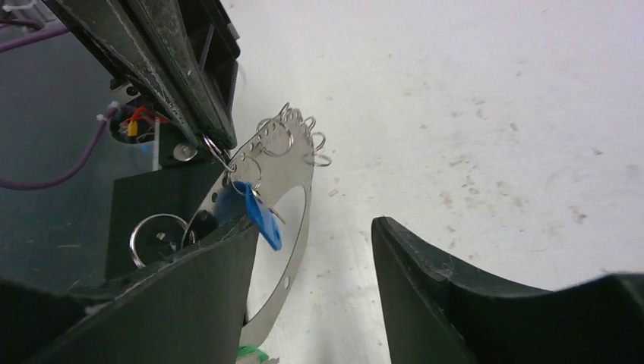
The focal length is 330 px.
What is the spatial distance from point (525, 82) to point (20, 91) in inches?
28.11

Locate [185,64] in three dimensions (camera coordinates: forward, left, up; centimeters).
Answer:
(13.2, 5.4, 4.7)

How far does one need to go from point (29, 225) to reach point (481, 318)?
465 millimetres

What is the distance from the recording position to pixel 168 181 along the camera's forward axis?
382 mm

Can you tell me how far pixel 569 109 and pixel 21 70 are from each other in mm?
780

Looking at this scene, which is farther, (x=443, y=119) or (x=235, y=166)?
(x=443, y=119)

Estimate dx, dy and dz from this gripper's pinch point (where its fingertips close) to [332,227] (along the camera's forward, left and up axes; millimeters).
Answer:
(197, -16, -30)

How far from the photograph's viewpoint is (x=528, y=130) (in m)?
0.398

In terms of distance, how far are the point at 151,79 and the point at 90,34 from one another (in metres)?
0.032

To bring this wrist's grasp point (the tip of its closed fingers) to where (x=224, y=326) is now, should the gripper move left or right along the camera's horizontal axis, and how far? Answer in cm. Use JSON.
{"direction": "left", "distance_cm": 3.2}

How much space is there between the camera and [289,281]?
0.317 metres

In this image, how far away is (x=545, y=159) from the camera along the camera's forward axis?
0.376 meters

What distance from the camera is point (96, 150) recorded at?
1.357ft

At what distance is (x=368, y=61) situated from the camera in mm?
475

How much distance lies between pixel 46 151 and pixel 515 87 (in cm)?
61.6

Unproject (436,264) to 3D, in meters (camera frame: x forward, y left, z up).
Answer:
(0.091, -0.032, -0.023)

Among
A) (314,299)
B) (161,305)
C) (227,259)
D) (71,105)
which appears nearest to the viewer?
(161,305)

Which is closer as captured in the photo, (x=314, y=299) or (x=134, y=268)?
(x=314, y=299)

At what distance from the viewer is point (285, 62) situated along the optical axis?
48.2 cm

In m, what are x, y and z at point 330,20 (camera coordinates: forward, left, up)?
(0.529, -0.018, 0.259)

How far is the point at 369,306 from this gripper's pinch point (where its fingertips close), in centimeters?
18.9

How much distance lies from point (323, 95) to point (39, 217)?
365mm

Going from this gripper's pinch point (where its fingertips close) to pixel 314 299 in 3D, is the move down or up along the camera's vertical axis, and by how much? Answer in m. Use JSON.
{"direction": "down", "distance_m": 0.093}

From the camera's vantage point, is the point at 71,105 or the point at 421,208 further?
the point at 71,105

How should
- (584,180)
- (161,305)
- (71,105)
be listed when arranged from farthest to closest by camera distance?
1. (71,105)
2. (584,180)
3. (161,305)

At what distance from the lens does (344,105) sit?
433mm

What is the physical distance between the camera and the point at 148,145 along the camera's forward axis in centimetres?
41.4
